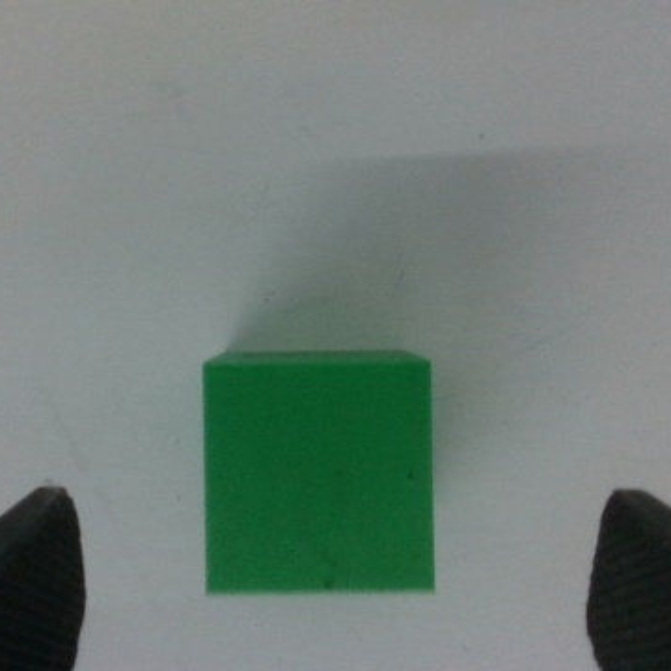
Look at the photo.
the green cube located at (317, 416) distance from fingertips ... 2.6 in
